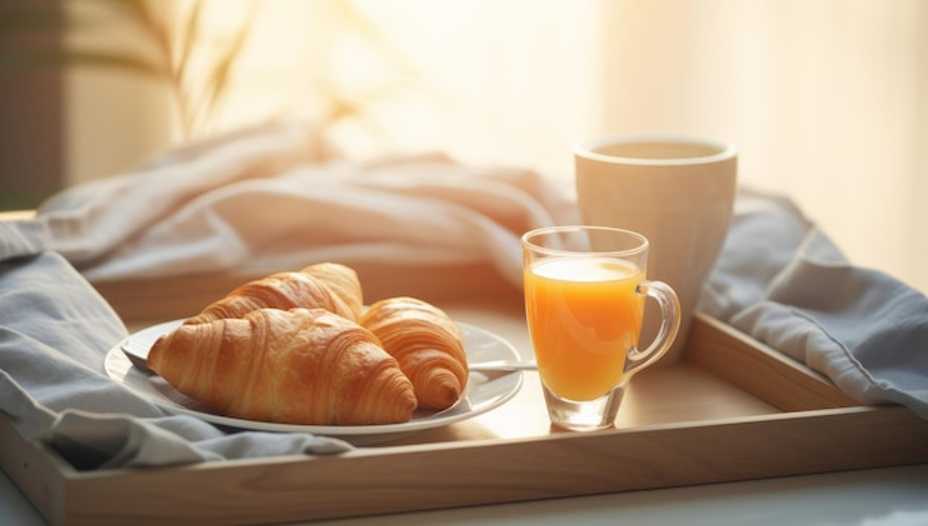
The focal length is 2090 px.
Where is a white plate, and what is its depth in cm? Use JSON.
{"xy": [463, 409], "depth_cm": 103.2}
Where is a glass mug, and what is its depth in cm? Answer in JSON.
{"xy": [590, 317], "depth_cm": 101.1}
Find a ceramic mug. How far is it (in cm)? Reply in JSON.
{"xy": [663, 203], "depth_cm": 114.2}
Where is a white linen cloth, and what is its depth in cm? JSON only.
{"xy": [295, 212], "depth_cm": 135.1}
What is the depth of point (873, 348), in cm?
111.2
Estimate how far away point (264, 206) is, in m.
1.350
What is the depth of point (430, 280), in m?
1.322
